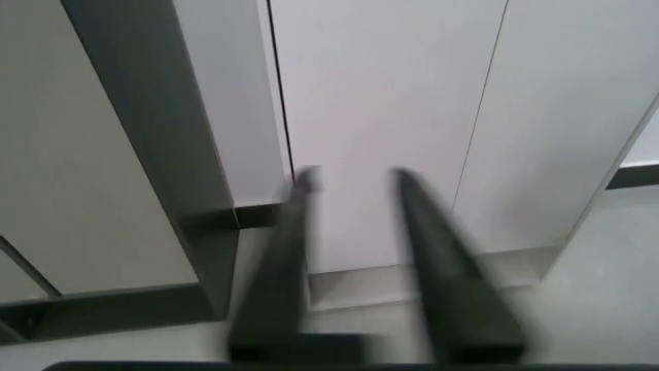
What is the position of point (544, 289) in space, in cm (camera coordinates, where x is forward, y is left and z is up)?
(64.2, -41.8, -19.0)

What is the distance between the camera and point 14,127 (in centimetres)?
33.4

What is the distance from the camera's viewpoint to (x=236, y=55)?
20.96 inches

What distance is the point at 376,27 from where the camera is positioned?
305 millimetres

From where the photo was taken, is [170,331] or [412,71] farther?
[170,331]

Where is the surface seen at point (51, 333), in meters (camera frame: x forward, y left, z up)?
(0.595, 0.498, -0.256)

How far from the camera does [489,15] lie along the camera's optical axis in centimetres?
30.8

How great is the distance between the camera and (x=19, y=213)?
0.41 m

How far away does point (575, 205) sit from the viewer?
1.656 ft

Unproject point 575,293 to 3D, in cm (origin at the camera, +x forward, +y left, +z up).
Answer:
(63.4, -47.2, -19.6)

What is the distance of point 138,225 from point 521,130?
1.632ft

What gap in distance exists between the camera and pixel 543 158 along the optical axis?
433mm

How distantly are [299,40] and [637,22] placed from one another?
333 mm

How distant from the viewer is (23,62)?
29.5 cm

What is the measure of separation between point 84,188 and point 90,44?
0.17m

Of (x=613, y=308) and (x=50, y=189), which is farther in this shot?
(x=613, y=308)

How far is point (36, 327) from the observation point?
0.59 metres

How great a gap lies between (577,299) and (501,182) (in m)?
0.36

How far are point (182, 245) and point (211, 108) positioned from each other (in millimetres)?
253

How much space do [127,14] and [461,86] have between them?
14.46 inches

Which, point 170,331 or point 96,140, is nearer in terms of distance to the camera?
point 96,140
